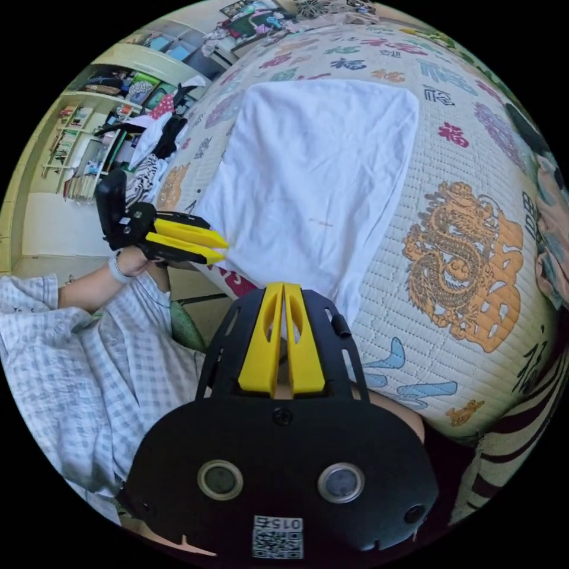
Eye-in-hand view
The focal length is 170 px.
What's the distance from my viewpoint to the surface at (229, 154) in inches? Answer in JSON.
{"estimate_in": 9.6}
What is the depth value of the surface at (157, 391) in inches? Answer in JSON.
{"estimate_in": 6.6}
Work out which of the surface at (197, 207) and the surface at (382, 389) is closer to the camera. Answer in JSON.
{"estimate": "surface at (382, 389)"}
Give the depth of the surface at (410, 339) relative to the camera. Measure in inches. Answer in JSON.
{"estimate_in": 5.2}
